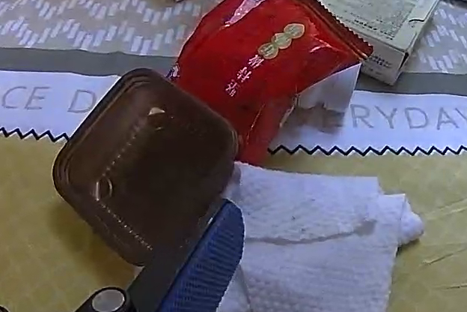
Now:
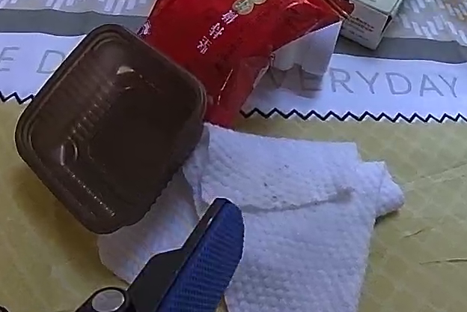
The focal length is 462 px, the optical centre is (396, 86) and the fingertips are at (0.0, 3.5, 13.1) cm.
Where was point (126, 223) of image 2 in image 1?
[161, 255]
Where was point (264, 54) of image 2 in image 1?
[289, 95]
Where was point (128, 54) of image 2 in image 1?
[159, 96]
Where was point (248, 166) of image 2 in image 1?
[277, 200]
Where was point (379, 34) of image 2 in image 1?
[396, 71]
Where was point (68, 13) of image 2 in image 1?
[96, 53]
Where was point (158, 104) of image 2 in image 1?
[190, 143]
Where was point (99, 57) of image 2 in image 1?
[132, 99]
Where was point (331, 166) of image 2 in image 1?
[355, 199]
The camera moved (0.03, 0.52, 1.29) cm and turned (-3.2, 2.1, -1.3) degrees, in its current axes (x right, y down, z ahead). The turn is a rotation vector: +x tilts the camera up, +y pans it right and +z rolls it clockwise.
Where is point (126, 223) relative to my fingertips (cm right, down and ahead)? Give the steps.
Match in image 1: (161, 255)
Lens distortion: too large to triangulate
Depth ≈ 14.6 cm
Right of the camera ≈ -10.2 cm
Down from the camera ≈ 5.1 cm
From the fingertips = (right, down, depth) - fingertips = (-10.2, 5.1, 14.6) - (0.0, 3.5, 13.1) = (-10.2, 1.6, 1.5) cm
Would closing now pinch that exact spot? no
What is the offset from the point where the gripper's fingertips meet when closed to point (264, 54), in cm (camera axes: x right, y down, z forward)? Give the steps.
Match in image 1: (289, 95)
Lens distortion: too large to triangulate
Depth ≈ 18.7 cm
Right of the camera ≈ -5.5 cm
Down from the camera ≈ -1.4 cm
From the fingertips = (right, down, depth) - fingertips = (-5.5, -1.4, 18.7) - (0.0, 3.5, 13.1) = (-5.5, -4.9, 5.6) cm
Would closing now pinch that exact spot? no
